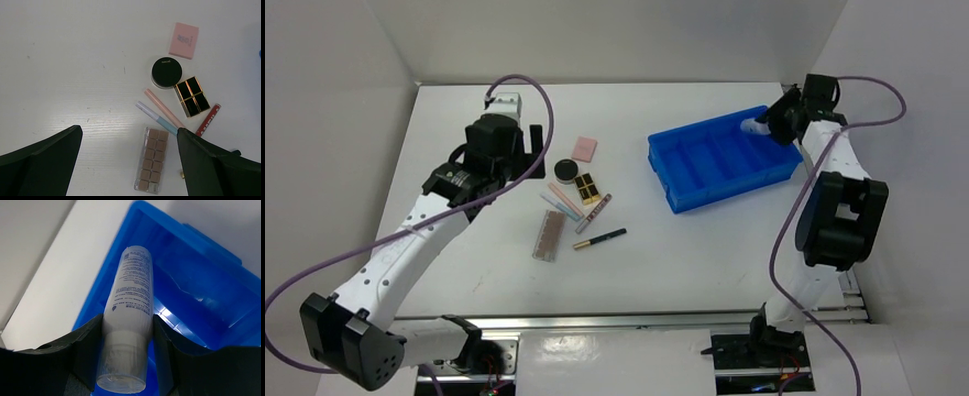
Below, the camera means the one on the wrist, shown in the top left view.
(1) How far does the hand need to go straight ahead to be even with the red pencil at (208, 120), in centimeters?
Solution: 14.1
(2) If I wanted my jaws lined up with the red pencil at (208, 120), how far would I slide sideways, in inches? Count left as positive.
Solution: -6.2
